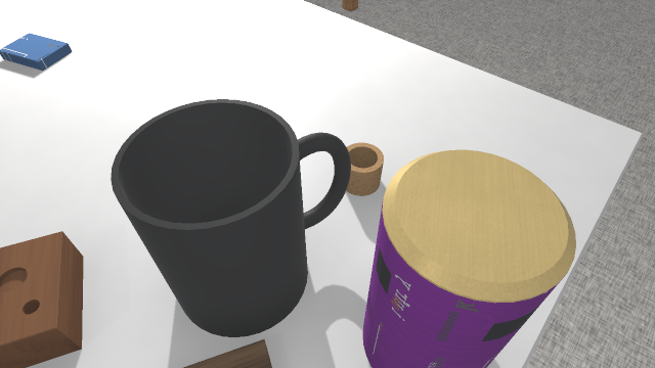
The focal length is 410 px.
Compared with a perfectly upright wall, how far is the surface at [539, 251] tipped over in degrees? 90
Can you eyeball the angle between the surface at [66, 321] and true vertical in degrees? 0
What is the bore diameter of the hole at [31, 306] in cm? 0.8
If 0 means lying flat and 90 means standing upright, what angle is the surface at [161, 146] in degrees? 90
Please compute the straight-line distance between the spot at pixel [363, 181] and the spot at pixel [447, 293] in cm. 16.9
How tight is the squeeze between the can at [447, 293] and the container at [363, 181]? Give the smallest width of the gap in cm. 7.7
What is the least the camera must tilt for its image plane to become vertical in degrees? 48
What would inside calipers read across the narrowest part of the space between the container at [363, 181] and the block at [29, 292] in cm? 18.2
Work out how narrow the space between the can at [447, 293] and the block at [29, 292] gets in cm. 15.7
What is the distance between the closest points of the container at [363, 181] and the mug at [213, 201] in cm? 3.0
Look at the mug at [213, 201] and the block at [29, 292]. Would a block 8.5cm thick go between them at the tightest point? no
